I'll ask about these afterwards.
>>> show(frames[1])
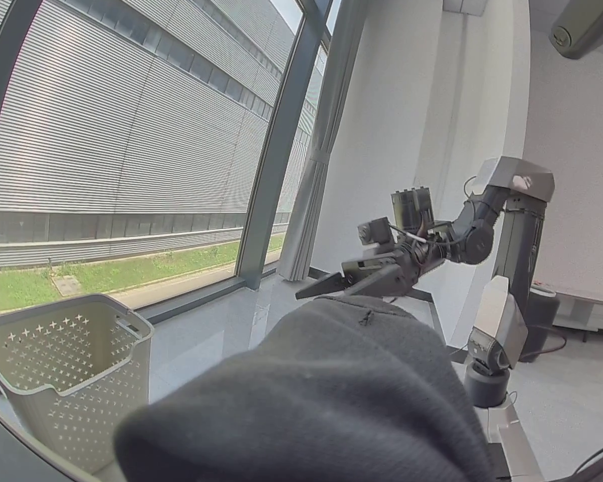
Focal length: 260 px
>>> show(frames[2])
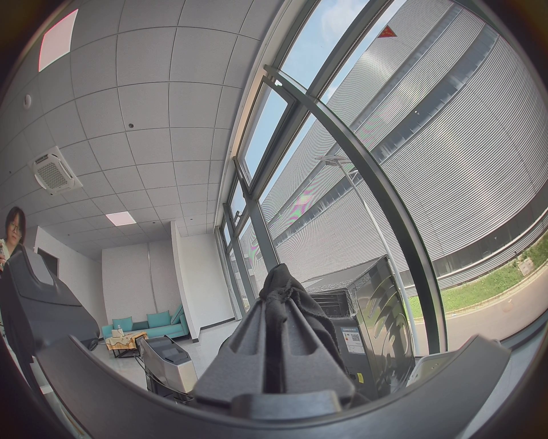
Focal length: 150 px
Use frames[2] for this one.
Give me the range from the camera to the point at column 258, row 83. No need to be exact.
In camera coordinates, the point at column 258, row 83 has a depth of 1386 millimetres.
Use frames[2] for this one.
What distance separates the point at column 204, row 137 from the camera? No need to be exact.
The point at column 204, row 137 is at a depth of 1964 millimetres.
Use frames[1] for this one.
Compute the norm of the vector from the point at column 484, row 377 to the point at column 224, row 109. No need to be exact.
The actual distance between the point at column 484, row 377 and the point at column 224, row 109 is close to 1437 millimetres.
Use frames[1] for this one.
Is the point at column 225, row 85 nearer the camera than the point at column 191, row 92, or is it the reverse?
Of the point at column 191, row 92 and the point at column 225, row 85, the one nearer the lens is the point at column 191, row 92.
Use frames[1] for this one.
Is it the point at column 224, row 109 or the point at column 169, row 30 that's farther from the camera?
Checking the point at column 224, row 109 against the point at column 169, row 30, the farther from the camera turns out to be the point at column 224, row 109.
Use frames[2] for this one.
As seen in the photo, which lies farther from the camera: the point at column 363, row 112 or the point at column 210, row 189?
In terms of distance to the camera, between the point at column 363, row 112 and the point at column 210, row 189 the larger belongs to the point at column 210, row 189.
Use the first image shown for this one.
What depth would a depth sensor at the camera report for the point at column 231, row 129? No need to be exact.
The camera sees the point at column 231, row 129 at a depth of 1333 millimetres.
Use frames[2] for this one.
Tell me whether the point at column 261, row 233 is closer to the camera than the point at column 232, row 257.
Yes.
